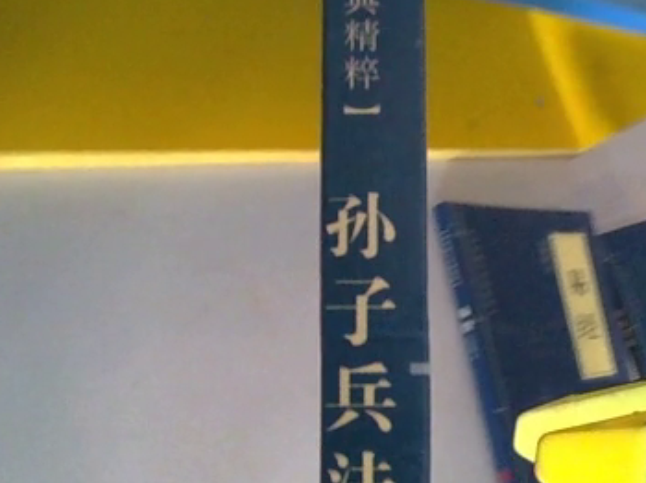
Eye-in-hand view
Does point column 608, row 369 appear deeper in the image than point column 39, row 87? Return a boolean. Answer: True
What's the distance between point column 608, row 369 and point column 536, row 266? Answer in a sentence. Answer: The estimated distance from point column 536, row 266 to point column 608, row 369 is 81 mm.
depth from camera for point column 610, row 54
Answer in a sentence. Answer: Measured from the camera, point column 610, row 54 is 493 mm away.
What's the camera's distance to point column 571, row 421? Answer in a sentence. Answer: Judging by eye, point column 571, row 421 is 261 mm from the camera.
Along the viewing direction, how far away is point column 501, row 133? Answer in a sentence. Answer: Measured from the camera, point column 501, row 133 is 457 mm away.
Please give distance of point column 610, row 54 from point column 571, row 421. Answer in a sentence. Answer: distance from point column 610, row 54 to point column 571, row 421 is roughly 319 mm
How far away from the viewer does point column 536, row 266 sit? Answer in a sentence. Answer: The estimated depth of point column 536, row 266 from the camera is 425 mm.
